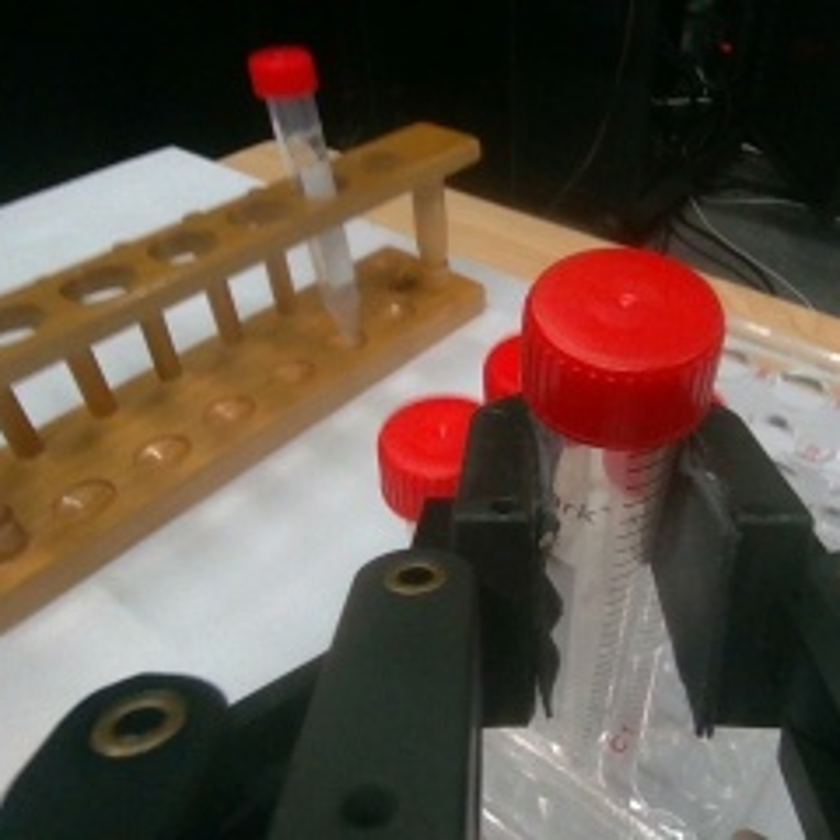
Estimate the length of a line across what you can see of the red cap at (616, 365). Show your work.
Real size ≈ 1.9 cm
Edges: (603, 447), (636, 254)
Size in the image = √((636 − 603)² + (447 − 254)²) = 196 px
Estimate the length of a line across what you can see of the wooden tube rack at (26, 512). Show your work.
Real size ≈ 9.0 cm
Edges: (127, 241), (226, 480)
Size in the image = √((226 − 127)² + (480 − 241)²) = 259 px
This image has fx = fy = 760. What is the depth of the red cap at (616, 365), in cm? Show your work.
Depth = focal length × real size / size in the image = 760 × 1.9 / 196 = 7.4 cm
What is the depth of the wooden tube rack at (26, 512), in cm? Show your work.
Depth = focal length × real size / size in the image = 760 × 9.0 / 259 = 26.4 cm
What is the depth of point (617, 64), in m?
1.36
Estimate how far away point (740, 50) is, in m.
1.85
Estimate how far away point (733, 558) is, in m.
0.07
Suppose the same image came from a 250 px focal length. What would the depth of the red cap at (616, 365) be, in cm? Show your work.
Depth = focal length × real size / size in the image = 250 × 1.9 / 196 = 2.4 cm
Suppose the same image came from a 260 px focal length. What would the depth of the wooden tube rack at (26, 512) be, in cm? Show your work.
Depth = focal length × real size / size in the image = 260 × 9.0 / 259 = 9.0 cm
